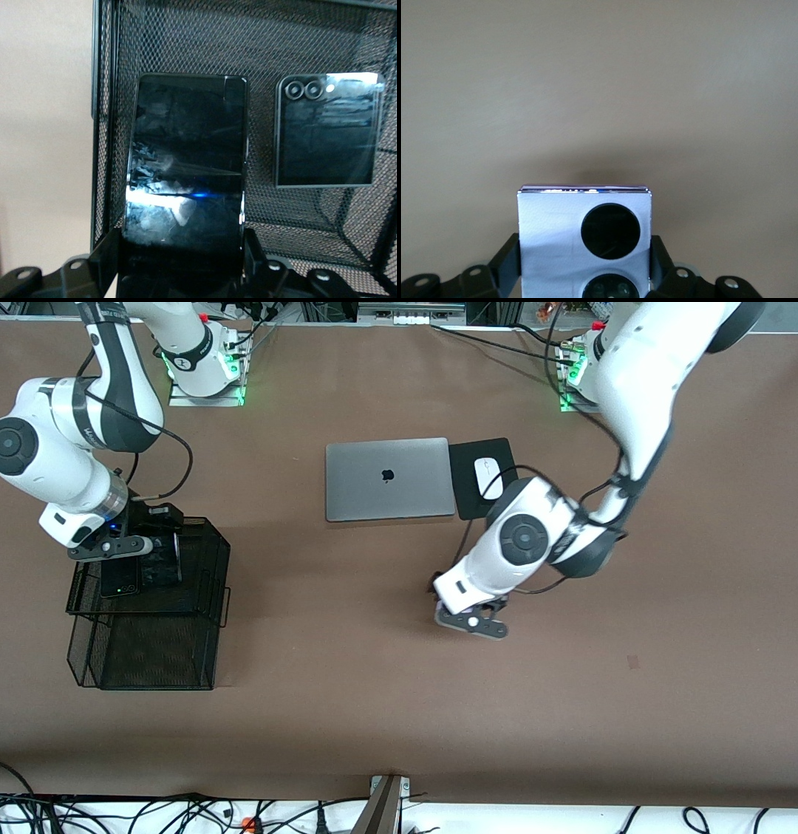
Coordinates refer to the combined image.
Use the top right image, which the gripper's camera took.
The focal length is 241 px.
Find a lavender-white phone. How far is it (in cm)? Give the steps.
Position in the image: (585, 242)
Endpoints: (520, 241), (649, 241)
Size in pixels = 649 − 520 = 129 px
Physical size ≈ 7.2 cm
Depth = focal length × physical size / size in pixels = 241 × 7.2 / 129 = 13.5 cm
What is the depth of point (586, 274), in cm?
13.2
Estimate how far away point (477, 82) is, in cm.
22.3
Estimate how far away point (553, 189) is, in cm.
13.2
